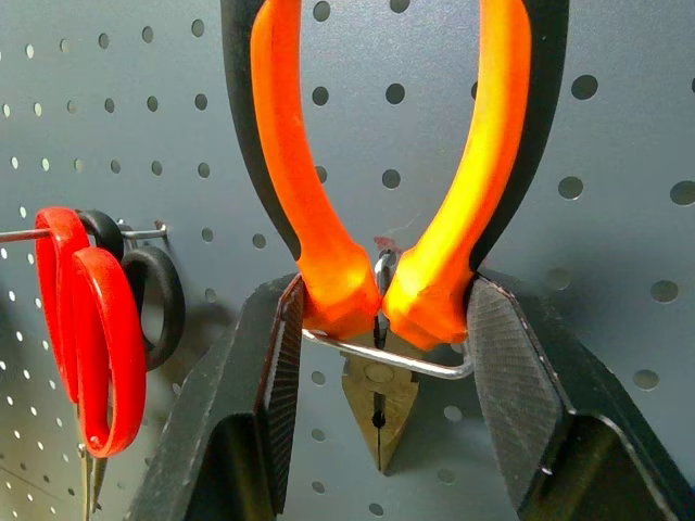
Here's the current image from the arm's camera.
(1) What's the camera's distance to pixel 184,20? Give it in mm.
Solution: Approx. 153 millimeters.
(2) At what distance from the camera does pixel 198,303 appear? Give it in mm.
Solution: Approx. 176 millimeters.
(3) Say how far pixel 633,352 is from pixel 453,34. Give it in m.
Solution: Approx. 0.101 meters.
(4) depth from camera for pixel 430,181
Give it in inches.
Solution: Approx. 5.0 inches.
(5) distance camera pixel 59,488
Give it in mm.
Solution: Approx. 263 millimeters.
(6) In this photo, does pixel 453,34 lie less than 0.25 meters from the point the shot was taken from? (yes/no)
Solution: Yes.
